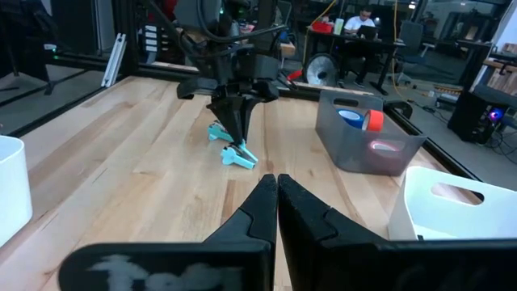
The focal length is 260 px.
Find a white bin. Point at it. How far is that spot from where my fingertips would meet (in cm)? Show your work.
Where the fingertips would meet: at (282, 190), depth ≈ 10.9 cm
White bin: at (14, 191), depth ≈ 23.7 cm
Ahead = object depth - fingertip depth = 23.7 - 10.9 = 12.8 cm
Right of the fingertips ≈ -23.0 cm
Down from the fingertips ≈ 2.3 cm
Total distance = √(ahead² + right² + down²) = √(12.8² + (-23.0)² + 2.3²) = 26.4 cm
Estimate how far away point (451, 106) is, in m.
3.442
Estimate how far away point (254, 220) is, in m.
0.068
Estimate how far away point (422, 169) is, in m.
0.308
